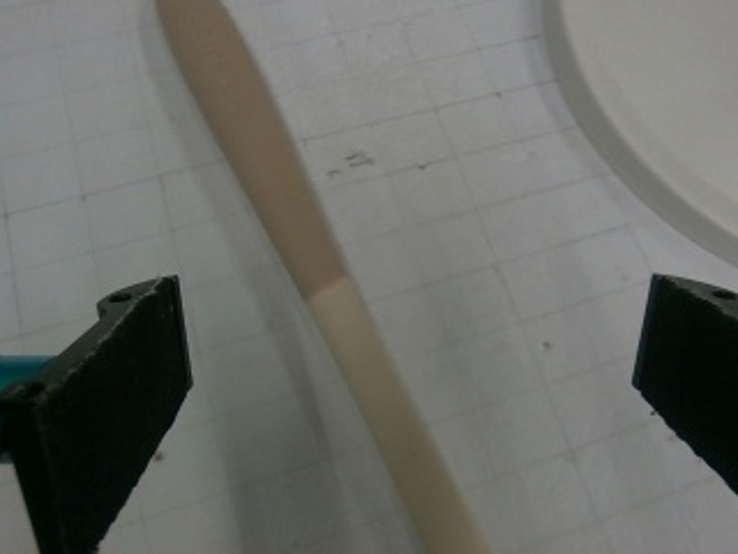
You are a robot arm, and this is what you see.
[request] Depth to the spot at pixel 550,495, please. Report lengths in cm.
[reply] 14.2 centimetres
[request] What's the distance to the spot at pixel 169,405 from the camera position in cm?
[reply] 8.2 centimetres
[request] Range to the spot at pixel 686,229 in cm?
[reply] 16.6 centimetres
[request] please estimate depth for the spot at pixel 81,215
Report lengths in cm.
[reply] 15.5 centimetres
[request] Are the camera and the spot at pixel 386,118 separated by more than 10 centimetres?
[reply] Yes
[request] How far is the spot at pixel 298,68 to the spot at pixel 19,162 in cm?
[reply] 9.7 centimetres
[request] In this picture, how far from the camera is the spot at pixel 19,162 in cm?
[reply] 15.8 centimetres
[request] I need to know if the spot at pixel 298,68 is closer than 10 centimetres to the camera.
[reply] No
